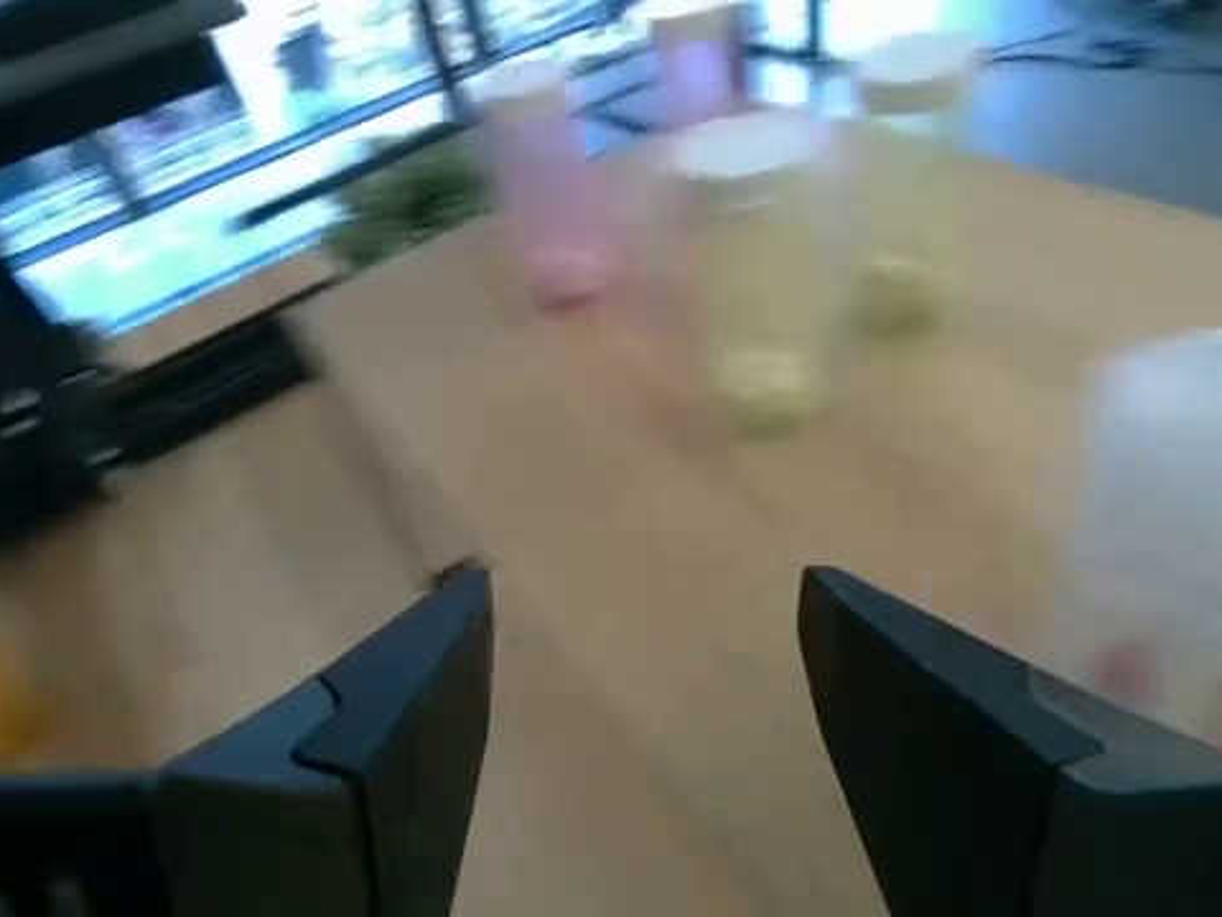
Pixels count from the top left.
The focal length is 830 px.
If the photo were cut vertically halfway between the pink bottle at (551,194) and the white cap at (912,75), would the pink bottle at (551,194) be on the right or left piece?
Left.

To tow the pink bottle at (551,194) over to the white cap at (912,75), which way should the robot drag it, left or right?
Right.

